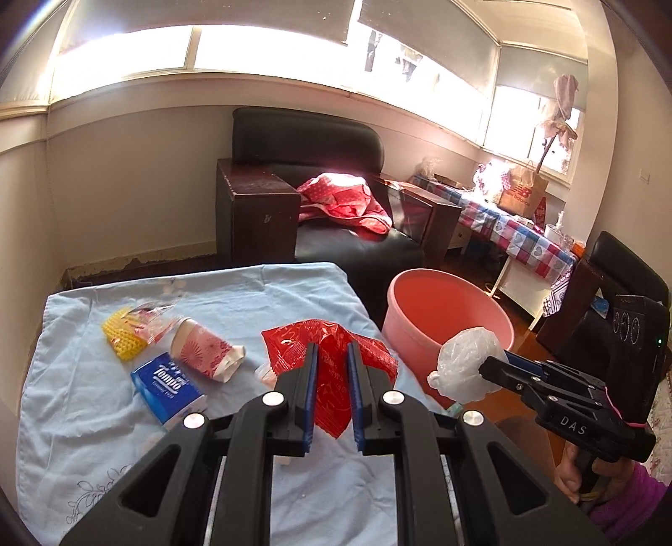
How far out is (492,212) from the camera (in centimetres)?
134.0

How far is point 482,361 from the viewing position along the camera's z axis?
0.17 meters

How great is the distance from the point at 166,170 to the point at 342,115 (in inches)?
37.78

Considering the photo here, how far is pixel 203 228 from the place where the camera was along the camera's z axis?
1251 millimetres

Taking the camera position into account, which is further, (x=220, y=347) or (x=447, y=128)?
(x=447, y=128)

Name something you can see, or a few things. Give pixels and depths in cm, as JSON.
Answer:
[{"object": "blue tissue pack", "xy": [167, 384], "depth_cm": 20.0}, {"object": "pink paper cup", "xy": [206, 350], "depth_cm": 24.2}, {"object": "red plastic bag", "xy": [331, 360], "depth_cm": 12.0}, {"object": "pink bucket", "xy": [444, 315], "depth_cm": 48.2}, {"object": "crumpled white plastic bag", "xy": [466, 370], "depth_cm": 17.0}]

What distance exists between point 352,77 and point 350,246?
1.15 meters

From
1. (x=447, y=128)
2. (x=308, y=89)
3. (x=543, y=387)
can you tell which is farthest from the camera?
(x=447, y=128)

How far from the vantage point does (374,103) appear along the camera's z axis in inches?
48.40

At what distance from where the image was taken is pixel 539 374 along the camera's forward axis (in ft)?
0.52

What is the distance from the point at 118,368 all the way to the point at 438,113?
2257 millimetres

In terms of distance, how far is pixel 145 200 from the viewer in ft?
3.19

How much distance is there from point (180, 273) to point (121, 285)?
0.98 metres

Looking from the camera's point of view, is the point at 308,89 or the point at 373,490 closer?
the point at 373,490

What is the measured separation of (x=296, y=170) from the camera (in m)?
1.06

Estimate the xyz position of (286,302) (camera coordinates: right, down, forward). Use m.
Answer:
(-0.069, 0.025, 0.379)

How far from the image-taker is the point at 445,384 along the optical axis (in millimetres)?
178

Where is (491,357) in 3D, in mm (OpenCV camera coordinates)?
(120, 55, 165)
